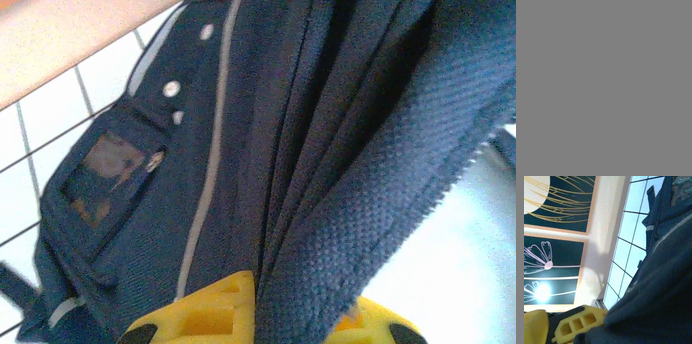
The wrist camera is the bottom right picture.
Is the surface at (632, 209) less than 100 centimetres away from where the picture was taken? Yes
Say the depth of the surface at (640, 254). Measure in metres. 0.489 metres
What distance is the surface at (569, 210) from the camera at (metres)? 0.595 metres
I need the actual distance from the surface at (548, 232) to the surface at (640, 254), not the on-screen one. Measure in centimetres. 35.6 centimetres
